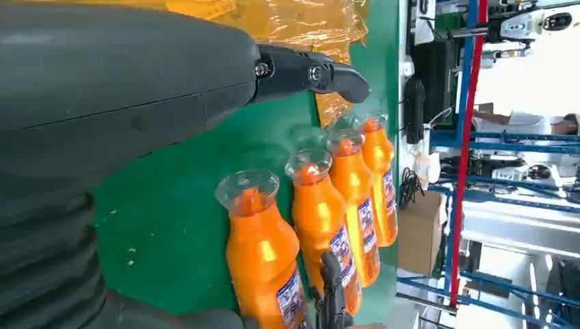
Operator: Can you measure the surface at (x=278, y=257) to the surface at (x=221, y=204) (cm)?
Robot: 7.5 centimetres
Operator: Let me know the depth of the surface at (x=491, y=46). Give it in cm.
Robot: 292.9 centimetres
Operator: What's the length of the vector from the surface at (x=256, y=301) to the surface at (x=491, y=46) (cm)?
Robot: 358.8 centimetres
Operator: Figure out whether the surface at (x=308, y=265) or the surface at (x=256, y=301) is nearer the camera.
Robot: The surface at (x=256, y=301)
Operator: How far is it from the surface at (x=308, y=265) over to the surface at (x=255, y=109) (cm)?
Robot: 22.7 centimetres
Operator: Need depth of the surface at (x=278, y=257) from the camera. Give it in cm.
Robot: 28.4 centimetres
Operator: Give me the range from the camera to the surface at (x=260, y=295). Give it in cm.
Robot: 28.8 centimetres
